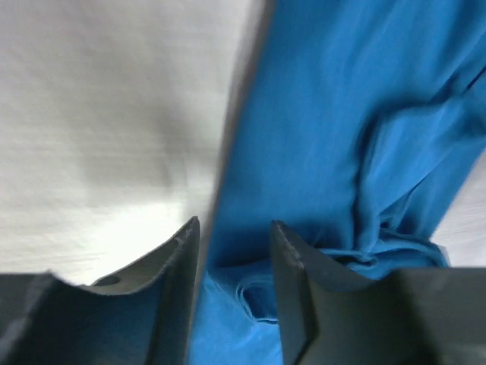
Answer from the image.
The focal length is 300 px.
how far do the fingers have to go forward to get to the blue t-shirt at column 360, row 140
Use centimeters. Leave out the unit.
5.8
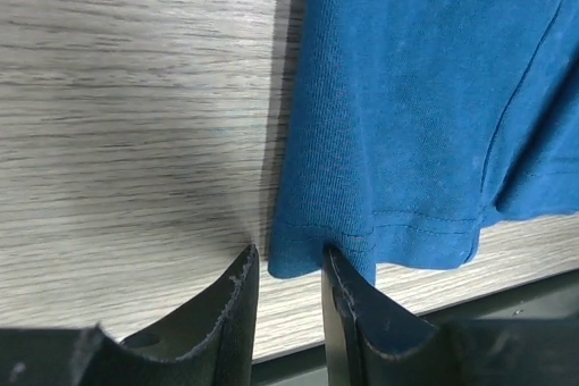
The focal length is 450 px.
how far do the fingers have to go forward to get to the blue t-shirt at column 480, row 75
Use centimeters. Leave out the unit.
4.8
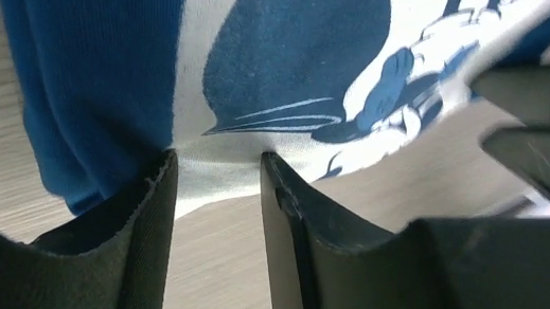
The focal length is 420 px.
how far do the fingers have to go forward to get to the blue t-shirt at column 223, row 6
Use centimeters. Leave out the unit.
1.3
